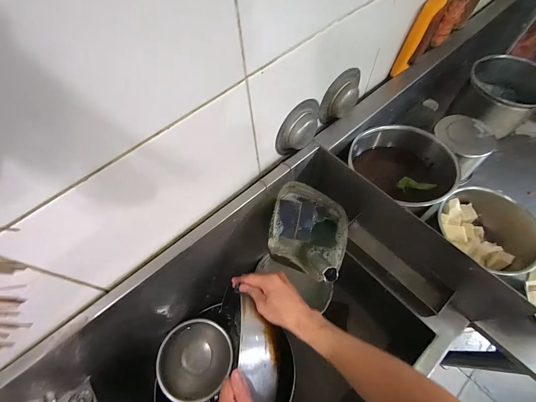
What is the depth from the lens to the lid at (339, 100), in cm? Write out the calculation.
Opposite edges: (360, 71), (321, 123)
Physical size across the line of sight ≈ 12.2 cm
Size in pixels = sqrt((360 - 321)^2 + (123 - 71)^2) = 65 px
Focal length ≈ 260 px
Depth = focal length * physical size / size in pixels = 260 * 12.2 / 65 = 48.8 cm
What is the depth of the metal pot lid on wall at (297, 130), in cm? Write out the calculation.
Opposite edges: (316, 101), (279, 154)
Physical size across the line of sight ≈ 11.4 cm
Size in pixels = sqrt((316 - 279)^2 + (154 - 101)^2) = 65 px
Depth = focal length * physical size / size in pixels = 260 * 11.4 / 65 = 45.6 cm
